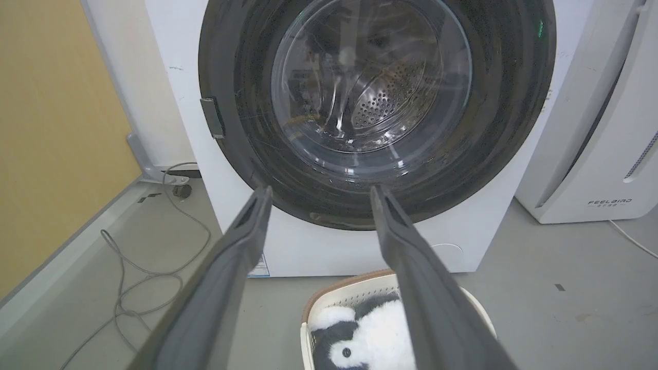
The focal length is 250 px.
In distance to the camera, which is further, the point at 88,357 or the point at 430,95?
the point at 88,357

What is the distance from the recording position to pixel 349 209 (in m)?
0.46

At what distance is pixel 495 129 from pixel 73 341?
0.99 m

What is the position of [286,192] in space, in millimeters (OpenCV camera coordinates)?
(-70, 24, 445)

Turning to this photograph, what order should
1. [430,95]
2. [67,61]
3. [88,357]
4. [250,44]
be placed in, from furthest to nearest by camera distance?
[67,61], [88,357], [430,95], [250,44]

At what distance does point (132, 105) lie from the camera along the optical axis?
925 mm

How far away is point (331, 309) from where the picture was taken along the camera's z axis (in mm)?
477

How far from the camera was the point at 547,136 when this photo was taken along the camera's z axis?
71.6 cm

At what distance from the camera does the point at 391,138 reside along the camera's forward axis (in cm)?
46.6

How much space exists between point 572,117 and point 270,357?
947mm

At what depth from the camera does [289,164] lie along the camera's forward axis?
439 mm

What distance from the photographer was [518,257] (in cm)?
68.9

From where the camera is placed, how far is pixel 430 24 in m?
0.35

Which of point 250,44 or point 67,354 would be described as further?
point 67,354

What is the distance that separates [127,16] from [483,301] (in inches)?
51.83

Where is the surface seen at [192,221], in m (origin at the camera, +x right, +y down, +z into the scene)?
(-0.471, 0.150, 0.879)

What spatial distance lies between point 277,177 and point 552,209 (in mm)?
836

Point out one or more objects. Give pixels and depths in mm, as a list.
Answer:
- door [370, 92]: 428 mm
